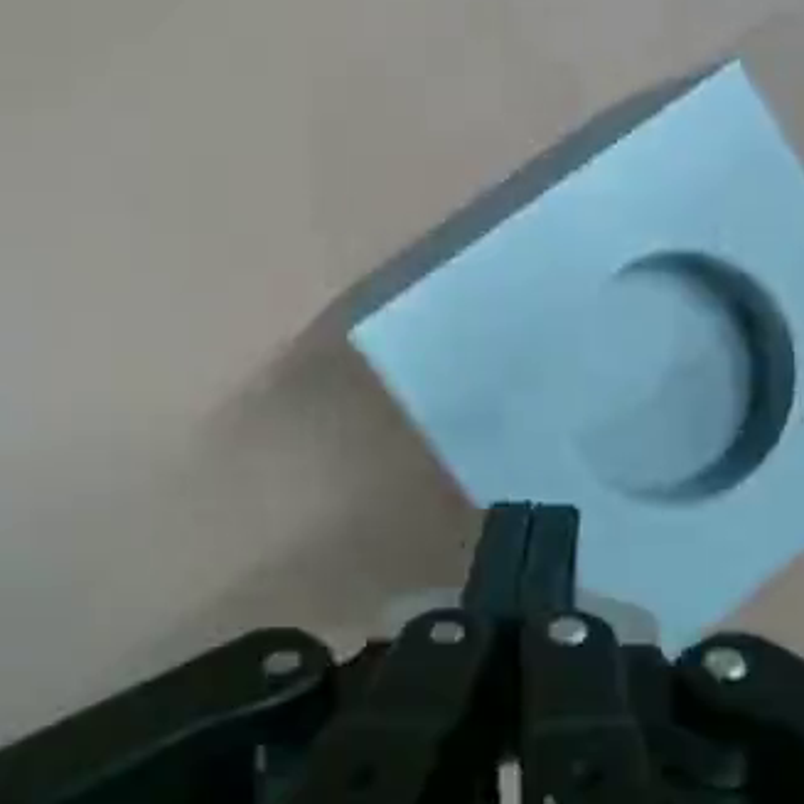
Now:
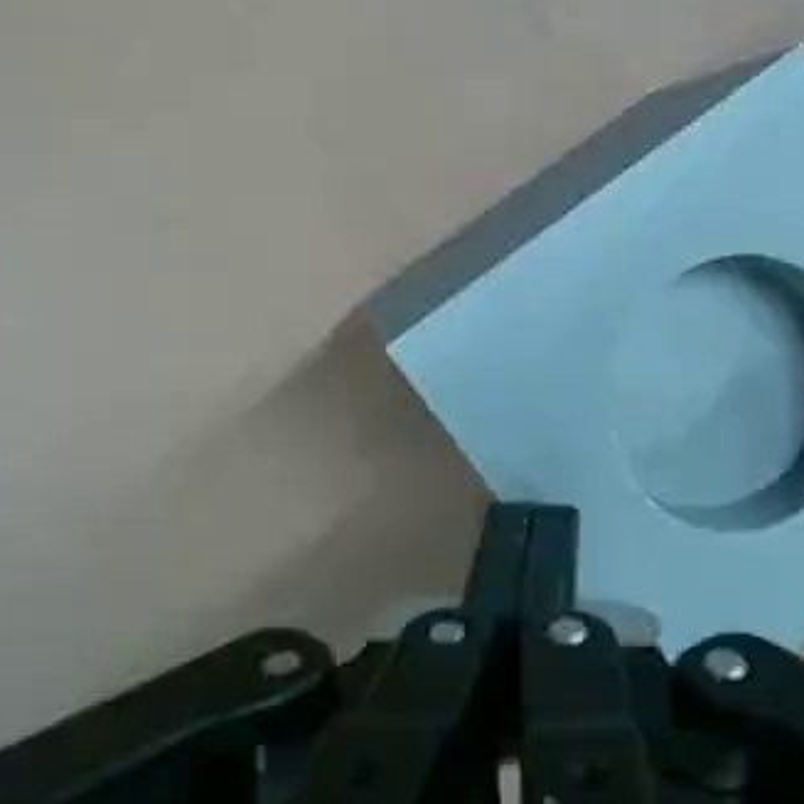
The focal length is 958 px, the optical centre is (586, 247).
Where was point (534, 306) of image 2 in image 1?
[486, 297]
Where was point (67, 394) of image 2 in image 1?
[55, 391]
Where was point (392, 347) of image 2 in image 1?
[353, 335]
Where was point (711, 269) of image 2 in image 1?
[652, 264]
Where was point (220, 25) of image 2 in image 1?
[200, 45]
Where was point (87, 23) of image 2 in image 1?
[76, 43]
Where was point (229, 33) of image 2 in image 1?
[210, 52]
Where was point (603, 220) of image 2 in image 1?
[549, 218]
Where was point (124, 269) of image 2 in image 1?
[109, 272]
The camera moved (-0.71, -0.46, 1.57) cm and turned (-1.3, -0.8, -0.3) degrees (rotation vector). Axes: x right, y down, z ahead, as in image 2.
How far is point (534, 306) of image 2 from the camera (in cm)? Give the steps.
Match in image 1: (486, 297)
Lens distortion: small
Without the rotation = (486, 297) rotated by (1.3, 0.8, 0.3) degrees = (499, 275)
Disparity in x = 499 − 534 = -35 px
Pixels from centre = 499 − 586 = -87 px
Depth = (focal length × move right − pixels from centre × move ahead) / disparity = (958 × (-0.71) − (-87) × 1.57) / (-35) = (-680.18 − (-136.59)) / (-35) = -543.59 / (-35) = 15.5 cm
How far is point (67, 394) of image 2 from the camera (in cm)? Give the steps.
Match in image 1: (55, 391)
Lens distortion: small
Without the rotation = (55, 391) rotated by (1.3, 0.8, 0.3) degrees = (73, 365)
Disparity in y = 365 − 394 = -29 px
Pixels from centre = 365 − 247 = 118 px
Depth = (focal length × move down − pixels from centre × move ahead) / disparity = (958 × (-0.46) − 118 × 1.57) / (-29) = (-440.68 − 185.26) / (-29) = -625.94 / (-29) = 21.6 cm
